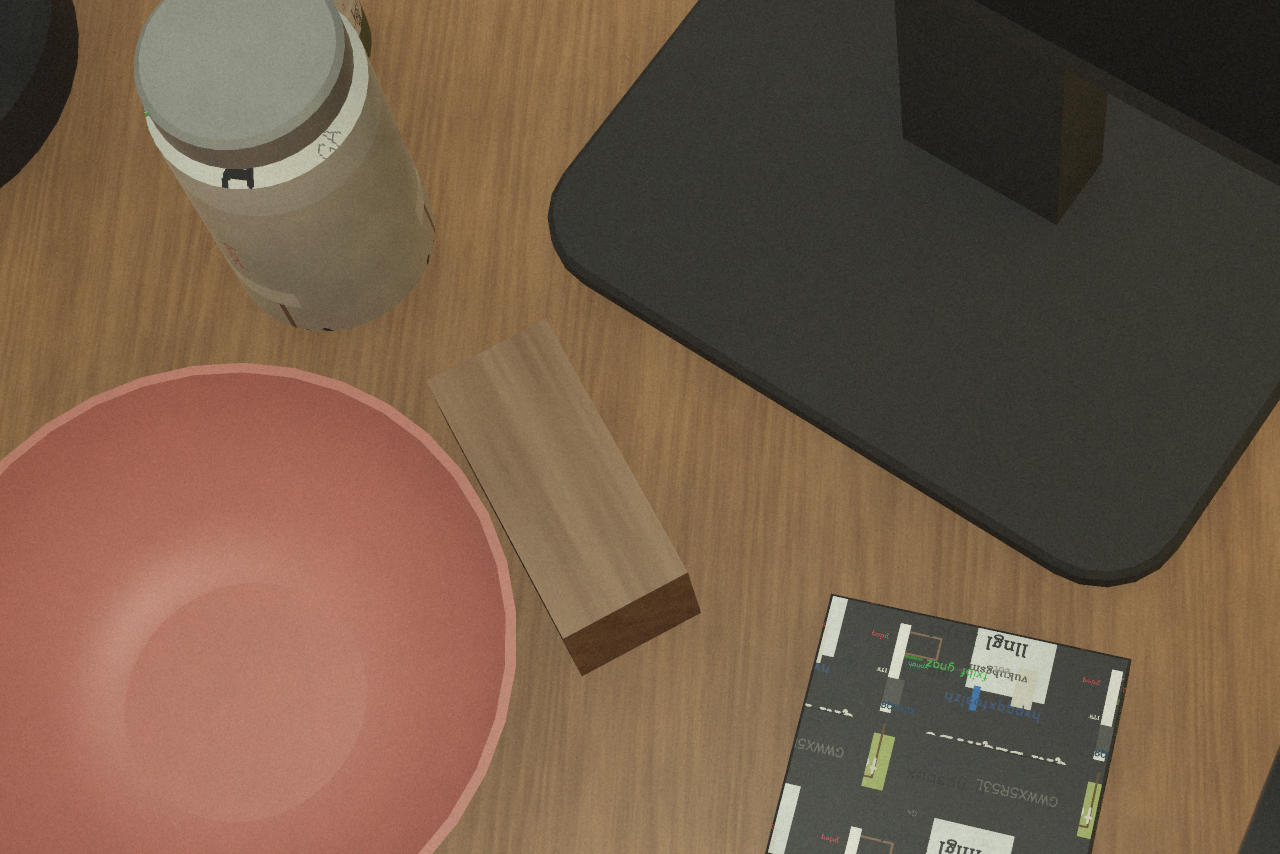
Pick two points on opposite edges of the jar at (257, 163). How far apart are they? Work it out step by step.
True span ≈ 6.2 cm
Edges: (186, 194), (389, 107)
Span in the image = √((389 - 186)² + (194 - 107)²) = 221 px
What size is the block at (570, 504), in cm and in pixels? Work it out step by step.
True span ≈ 9.6 cm
Edges: (488, 349), (644, 642)
Span in the image = √((644 - 488)² + (642 - 349)²) = 332 px
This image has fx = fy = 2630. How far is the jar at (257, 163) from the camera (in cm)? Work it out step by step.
Depth = focal length × true span / span in the image = 2630 × 6.2 / 221 = 73.8 cm
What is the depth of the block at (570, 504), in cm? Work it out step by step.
Depth = focal length × true span / span in the image = 2630 × 9.6 / 332 = 76.0 cm
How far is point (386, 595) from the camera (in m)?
0.772
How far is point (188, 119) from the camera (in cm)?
70.7
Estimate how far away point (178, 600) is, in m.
0.782
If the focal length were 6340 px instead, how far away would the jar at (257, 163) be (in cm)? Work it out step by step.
Depth = focal length × true span / span in the image = 6340 × 6.2 / 221 = 177.9 cm
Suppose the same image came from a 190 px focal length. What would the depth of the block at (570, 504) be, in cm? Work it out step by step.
Depth = focal length × true span / span in the image = 190 × 9.6 / 332 = 5.5 cm
